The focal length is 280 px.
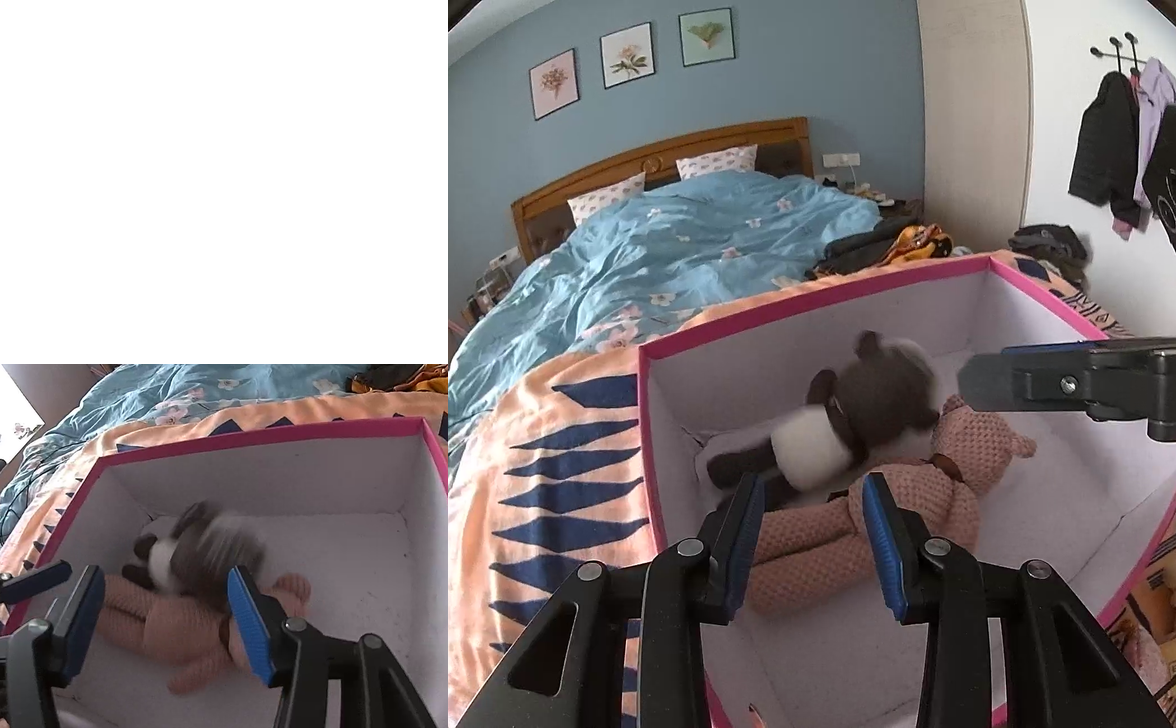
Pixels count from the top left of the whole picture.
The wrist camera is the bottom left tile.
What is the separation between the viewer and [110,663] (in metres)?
0.23

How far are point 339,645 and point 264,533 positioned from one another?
187mm

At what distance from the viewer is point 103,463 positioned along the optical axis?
24.5 centimetres

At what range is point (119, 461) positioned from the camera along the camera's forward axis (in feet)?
0.79

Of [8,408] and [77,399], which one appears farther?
[77,399]

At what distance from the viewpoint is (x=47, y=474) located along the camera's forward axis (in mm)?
688

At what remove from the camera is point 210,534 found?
201 mm

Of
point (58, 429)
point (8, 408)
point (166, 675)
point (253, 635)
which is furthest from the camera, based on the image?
point (8, 408)

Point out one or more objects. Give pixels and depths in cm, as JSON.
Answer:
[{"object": "pink-rimmed white box", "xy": [296, 478], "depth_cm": 21.2}, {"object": "pink knitted bear", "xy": [176, 625], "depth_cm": 18.3}, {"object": "brown-and-white plush", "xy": [190, 553], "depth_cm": 19.8}]

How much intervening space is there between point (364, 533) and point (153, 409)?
56.2cm

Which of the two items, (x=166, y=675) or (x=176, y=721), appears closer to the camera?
(x=176, y=721)

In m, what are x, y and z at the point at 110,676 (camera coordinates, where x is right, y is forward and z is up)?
(-0.098, 0.227, -0.127)

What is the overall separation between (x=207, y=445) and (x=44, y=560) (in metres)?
0.16

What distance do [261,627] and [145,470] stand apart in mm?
204

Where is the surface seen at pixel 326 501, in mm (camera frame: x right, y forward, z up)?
(90, 229, 35)

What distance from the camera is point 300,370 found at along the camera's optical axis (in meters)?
0.56

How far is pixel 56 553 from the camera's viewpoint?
0.677 ft

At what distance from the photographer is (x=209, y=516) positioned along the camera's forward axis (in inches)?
8.31
